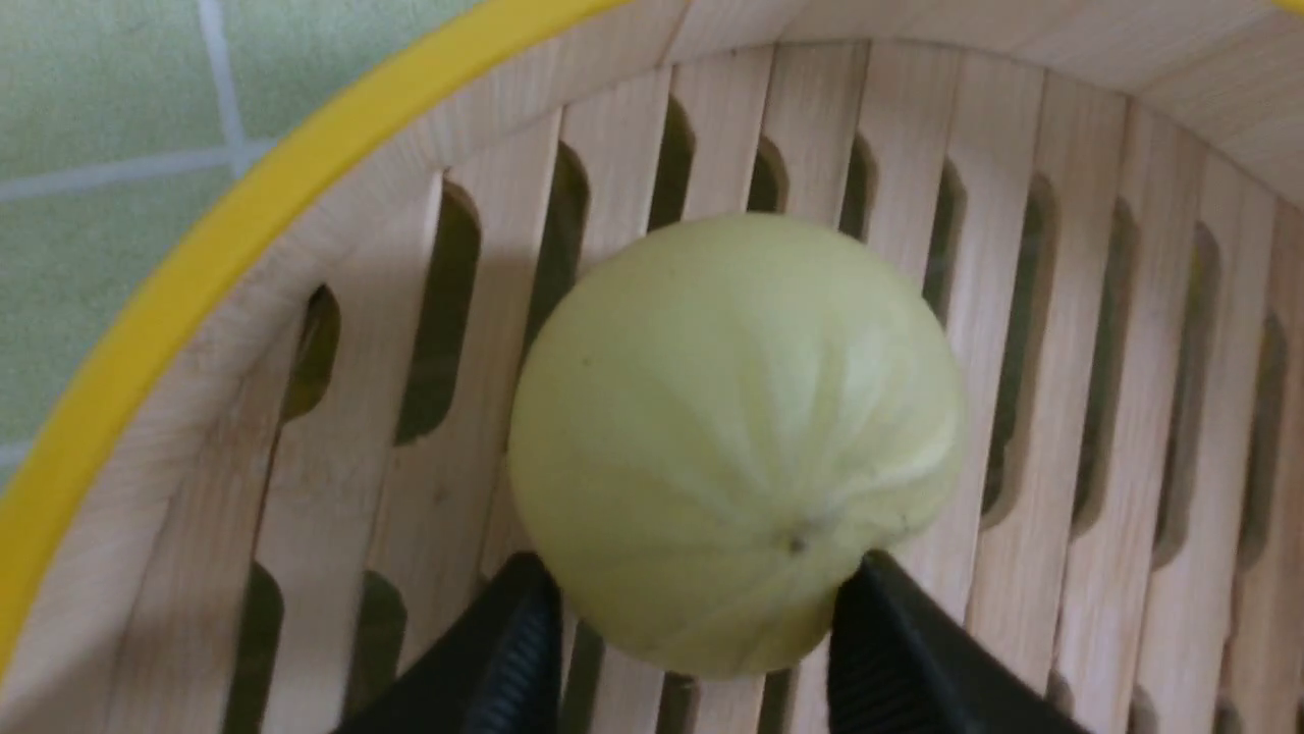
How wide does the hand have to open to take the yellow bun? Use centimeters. Around 5.5 centimetres, I'd say.
